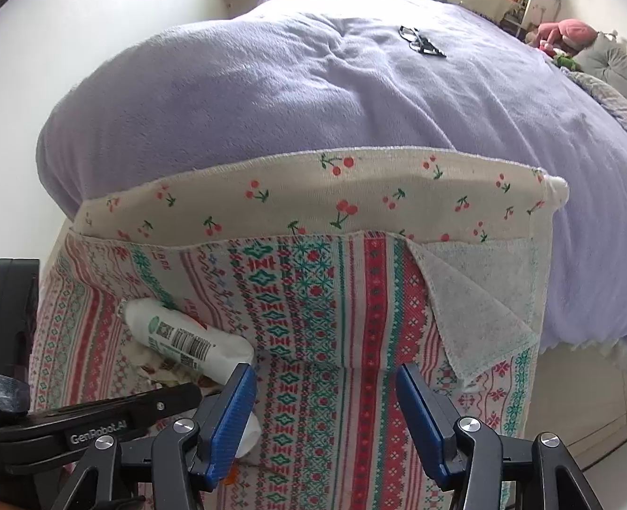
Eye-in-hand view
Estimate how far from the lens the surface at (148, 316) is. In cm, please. roughly 20 centimetres
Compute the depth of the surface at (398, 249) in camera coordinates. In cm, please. roughly 17 centimetres
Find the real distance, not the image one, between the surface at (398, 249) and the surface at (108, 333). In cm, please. roughly 28 centimetres
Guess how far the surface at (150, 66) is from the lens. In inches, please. roughly 6 inches
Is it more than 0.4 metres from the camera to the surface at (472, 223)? no
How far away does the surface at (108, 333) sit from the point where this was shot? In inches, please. roughly 9 inches
